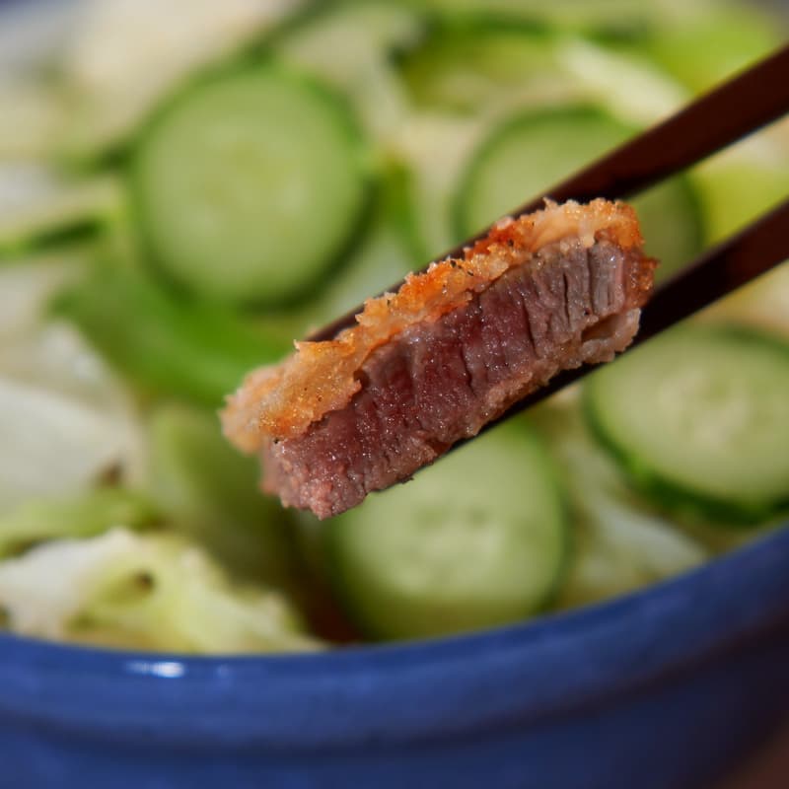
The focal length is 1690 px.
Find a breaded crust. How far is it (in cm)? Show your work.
Pixel: (405, 309)
Edge pixels: (225, 424), (624, 205)
Size in the image = √((624 − 225)² + (424 − 205)²) = 455 px
Actual size ≈ 5.5 cm
Depth = focal length × actual size / size in the image = 1690 × 5.5 / 455 = 20.4 cm
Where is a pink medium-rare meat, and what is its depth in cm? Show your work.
Pixel: (445, 354)
Edge pixels: (264, 464), (640, 239)
Size in the image = √((640 − 264)² + (464 − 239)²) = 438 px
Actual size ≈ 5.3 cm
Depth = focal length × actual size / size in the image = 1690 × 5.3 / 438 = 20.4 cm
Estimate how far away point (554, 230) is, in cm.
20.5
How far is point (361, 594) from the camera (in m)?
0.274
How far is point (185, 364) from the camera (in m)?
0.302
